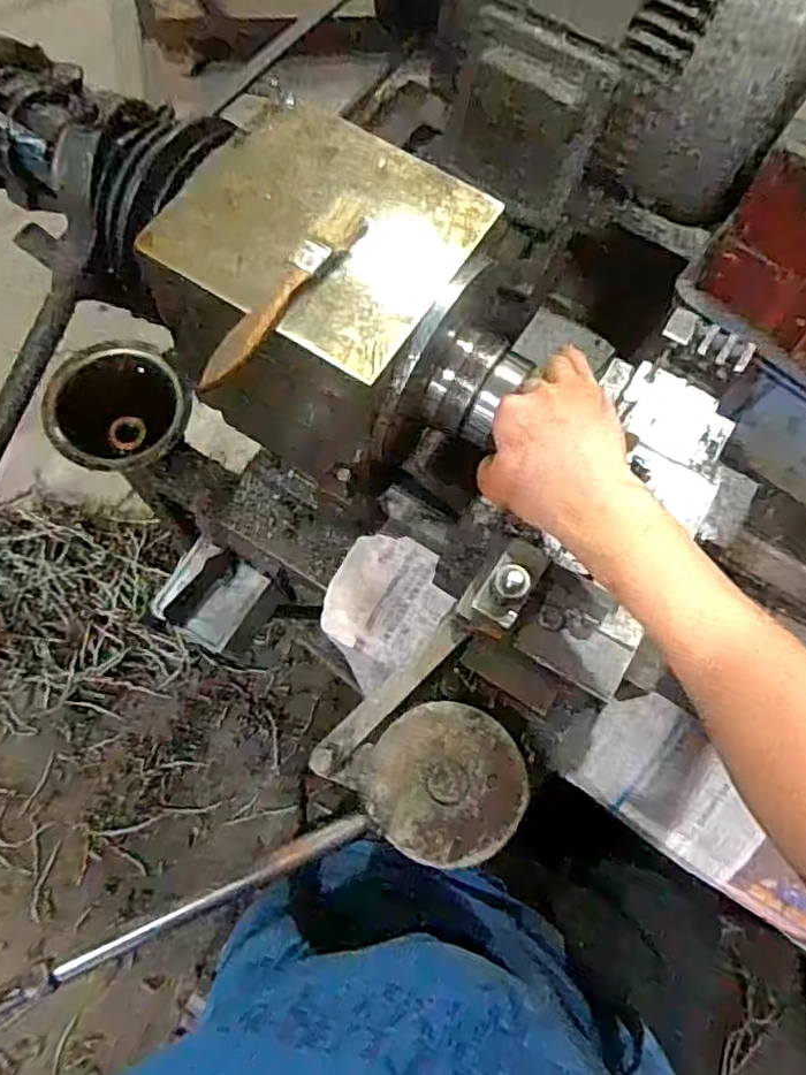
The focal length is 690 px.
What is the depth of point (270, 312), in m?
0.391
